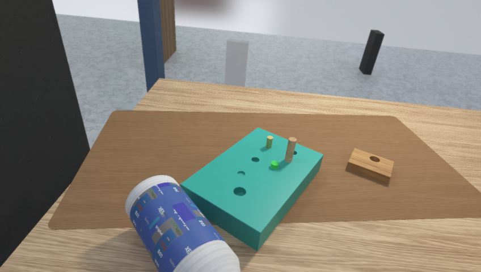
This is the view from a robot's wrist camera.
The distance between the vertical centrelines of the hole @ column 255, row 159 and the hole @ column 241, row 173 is 40 millimeters.
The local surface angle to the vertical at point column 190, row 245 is 79 degrees.
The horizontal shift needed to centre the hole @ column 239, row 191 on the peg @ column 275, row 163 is 75 millimeters.
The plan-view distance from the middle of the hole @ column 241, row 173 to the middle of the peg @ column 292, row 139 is 81 millimeters.
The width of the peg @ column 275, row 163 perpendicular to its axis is 11 millimeters.
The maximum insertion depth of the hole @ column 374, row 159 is 8 millimeters.
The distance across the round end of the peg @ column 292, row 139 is 12 millimeters.
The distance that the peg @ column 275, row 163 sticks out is 7 millimeters.
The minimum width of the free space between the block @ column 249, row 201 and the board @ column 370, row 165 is 49 millimeters.
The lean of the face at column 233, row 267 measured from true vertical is 42 degrees.
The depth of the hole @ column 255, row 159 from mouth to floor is 6 millimeters.
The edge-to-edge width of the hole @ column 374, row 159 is 17 millimeters.
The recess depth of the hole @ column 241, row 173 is 3 millimeters.
